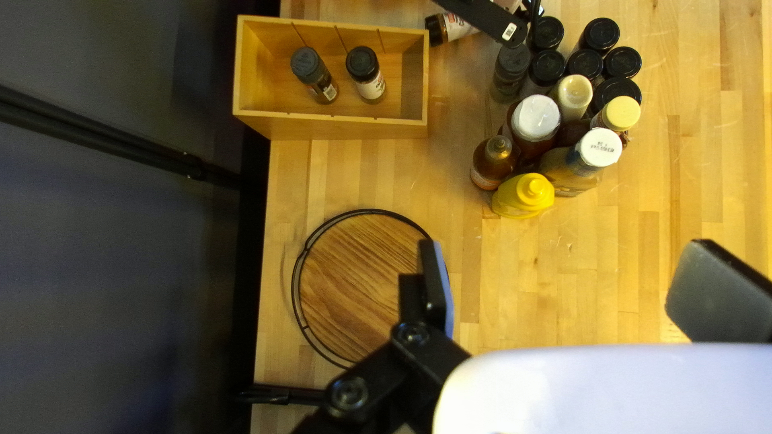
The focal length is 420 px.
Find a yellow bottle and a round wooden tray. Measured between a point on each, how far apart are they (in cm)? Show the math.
Yellow bottle: at (524, 195), depth ≈ 51.7 cm
Round wooden tray: at (358, 255), depth ≈ 65.4 cm
Offset in the image plane ≈ 22.8 cm
Depth offset = 65.4 - 51.7 = 13.7 cm
Total distance = sqrt(offset in the image plane^2 + depth offset^2) = sqrt(22.8^2 + 13.7^2) = 26.6 cm
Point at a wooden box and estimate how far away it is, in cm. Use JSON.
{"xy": [298, 124], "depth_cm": 62.3}
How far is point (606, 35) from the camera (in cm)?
54.4
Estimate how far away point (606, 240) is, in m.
0.627
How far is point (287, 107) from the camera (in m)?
0.708
